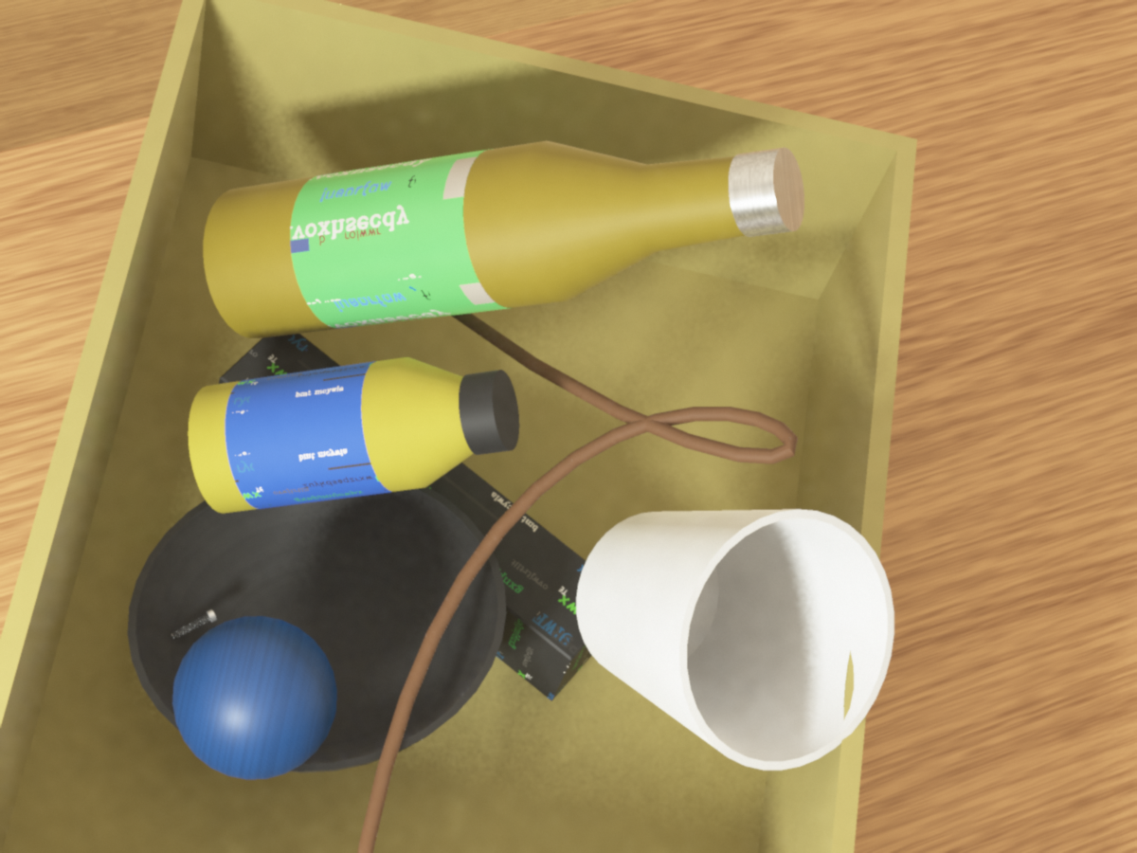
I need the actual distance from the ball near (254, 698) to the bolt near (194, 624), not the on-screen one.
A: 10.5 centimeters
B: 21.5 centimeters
A
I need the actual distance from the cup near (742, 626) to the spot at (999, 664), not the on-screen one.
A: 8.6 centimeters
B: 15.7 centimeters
B
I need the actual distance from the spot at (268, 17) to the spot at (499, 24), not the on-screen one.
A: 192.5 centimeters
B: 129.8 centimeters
B
